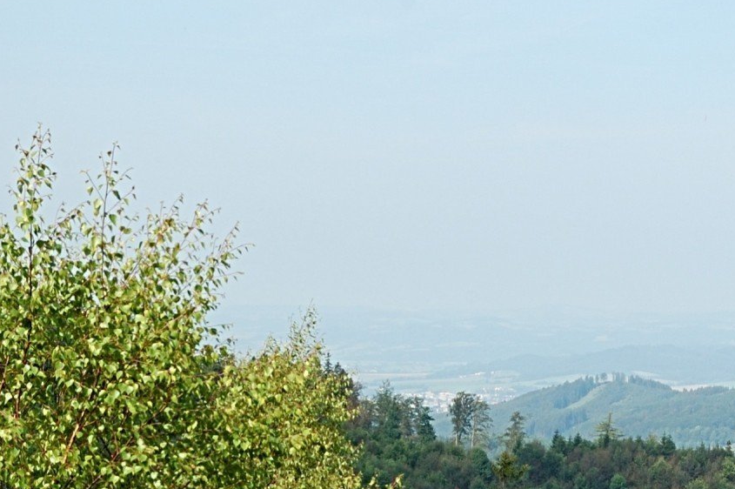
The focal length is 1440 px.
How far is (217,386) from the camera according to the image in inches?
1161

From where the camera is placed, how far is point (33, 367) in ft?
74.8

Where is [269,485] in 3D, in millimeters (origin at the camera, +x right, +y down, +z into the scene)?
(-2625, 6443, 38431)

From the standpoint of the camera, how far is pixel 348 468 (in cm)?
5301

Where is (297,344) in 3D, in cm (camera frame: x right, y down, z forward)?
(-271, 396, 5666)

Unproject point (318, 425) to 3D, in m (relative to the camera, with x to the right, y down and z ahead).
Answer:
(-1.74, 6.52, 51.55)

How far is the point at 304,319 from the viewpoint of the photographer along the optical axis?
5822 centimetres

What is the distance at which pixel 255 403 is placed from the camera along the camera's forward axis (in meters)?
27.6

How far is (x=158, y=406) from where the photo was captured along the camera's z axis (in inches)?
968

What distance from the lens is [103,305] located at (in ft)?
79.4

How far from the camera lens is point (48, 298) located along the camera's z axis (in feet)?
78.3

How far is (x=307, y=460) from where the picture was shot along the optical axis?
47.6m
